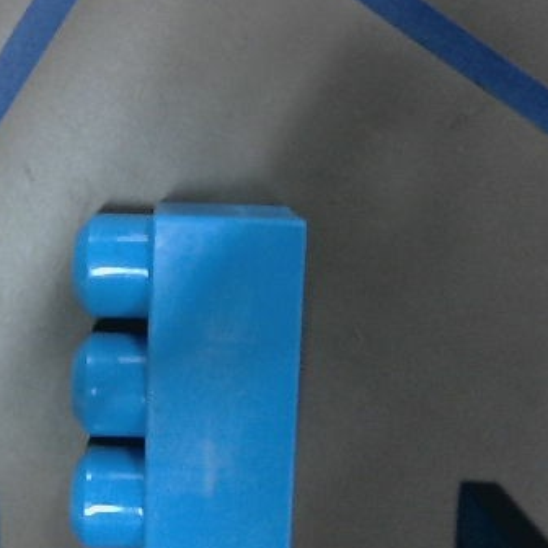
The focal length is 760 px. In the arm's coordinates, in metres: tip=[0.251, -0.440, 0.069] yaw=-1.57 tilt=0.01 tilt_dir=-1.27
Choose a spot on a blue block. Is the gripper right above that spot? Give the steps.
Blue block: at (199, 390)
Going straight down, the gripper lands at: (224, 443)
Error right in the image ≈ -0.005 m
Error up in the image ≈ 0.014 m
Image right, in the arm's axes = (cos(yaw), sin(yaw)) = (cos(-1.57), sin(-1.57)) = (0.001, -1.000)
Image up, in the arm's axes = (-sin(yaw), cos(yaw)) = (1.000, 0.001)
Move = error right × image right + error up × image up = -0.005 × (0.001, -1.000) + 0.014 × (1.000, 0.001) = (0.014, 0.005) m
Goal = tip + move = (0.251, -0.440) + (0.014, 0.005) = (0.265, -0.435) m
Distance to move = √(0.014² + 0.005²) = 0.015 m
Lined up (within 0.02 m)? 0.015 < 0.02, so yes
